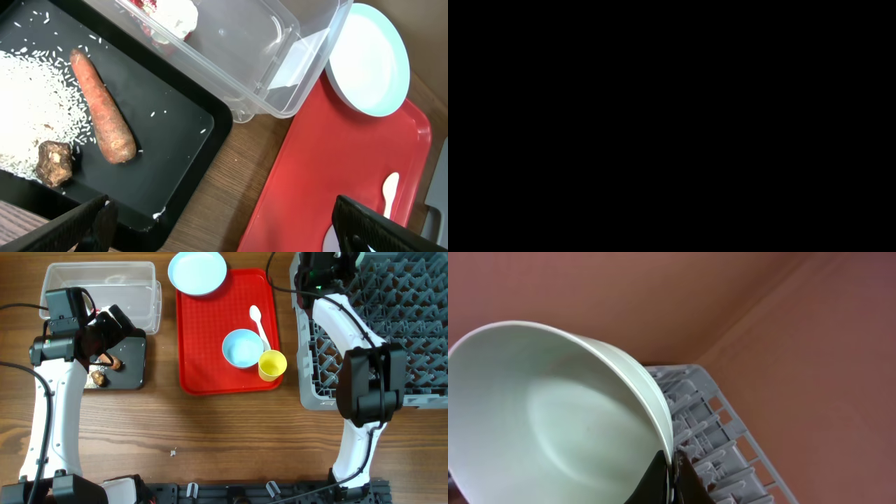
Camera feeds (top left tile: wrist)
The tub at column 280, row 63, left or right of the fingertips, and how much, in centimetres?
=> 7.8 cm right
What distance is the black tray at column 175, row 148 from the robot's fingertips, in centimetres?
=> 19.6 cm
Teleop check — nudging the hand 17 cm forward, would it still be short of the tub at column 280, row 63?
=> yes
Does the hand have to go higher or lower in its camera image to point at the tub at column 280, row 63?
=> up
